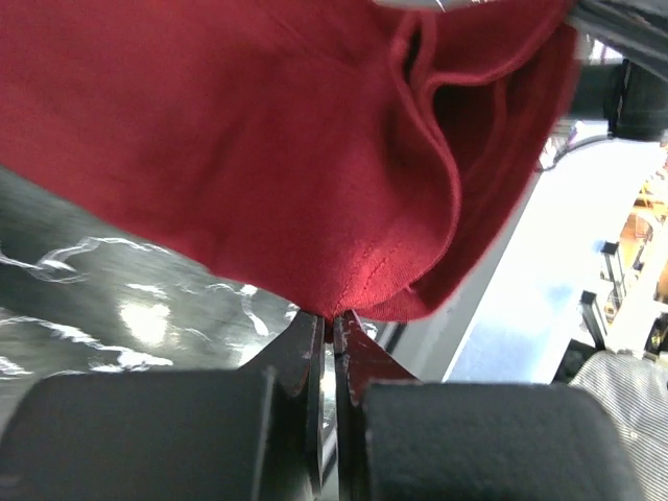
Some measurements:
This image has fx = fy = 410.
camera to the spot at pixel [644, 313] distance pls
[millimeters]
958 mm.
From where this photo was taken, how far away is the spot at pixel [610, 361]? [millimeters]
Somewhere near 1015 mm.
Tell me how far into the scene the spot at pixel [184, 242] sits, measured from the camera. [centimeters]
Around 22.3 cm.
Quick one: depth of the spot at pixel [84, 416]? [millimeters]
Close to 32 mm.
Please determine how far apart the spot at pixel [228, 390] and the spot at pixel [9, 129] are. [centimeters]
About 19.3 cm.
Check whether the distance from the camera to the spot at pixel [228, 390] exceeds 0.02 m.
yep
